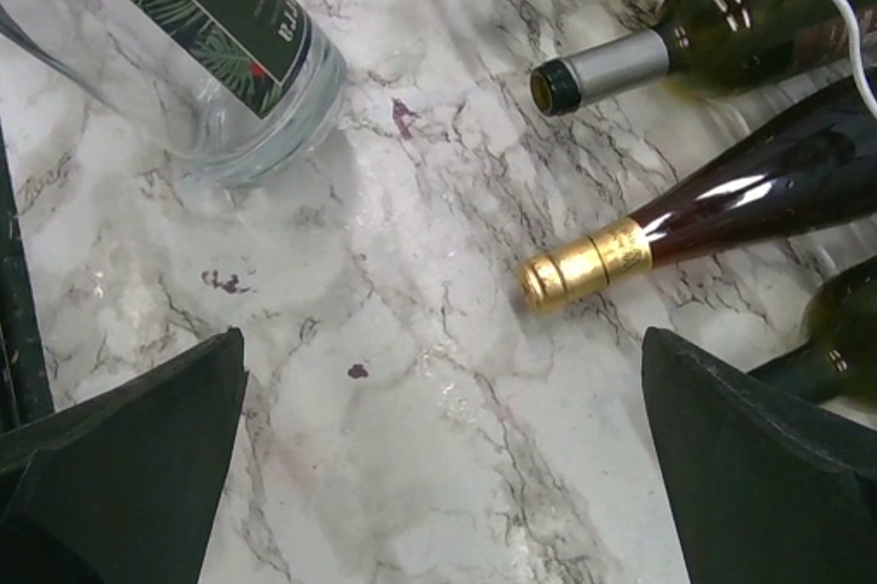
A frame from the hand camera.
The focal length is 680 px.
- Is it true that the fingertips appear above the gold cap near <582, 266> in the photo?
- No.
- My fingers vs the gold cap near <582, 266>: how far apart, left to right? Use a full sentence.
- To line the gripper up with the gold cap near <582, 266>, it needs to move 6.2 cm right.
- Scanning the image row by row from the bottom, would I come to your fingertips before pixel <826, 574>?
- No.
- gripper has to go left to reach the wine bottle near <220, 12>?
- yes
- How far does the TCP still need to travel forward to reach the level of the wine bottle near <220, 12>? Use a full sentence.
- Moving straight along its axis, the tool tip reaches the level of the wine bottle near <220, 12> after 16.1 cm.
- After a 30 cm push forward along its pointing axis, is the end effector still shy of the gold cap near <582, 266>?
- no
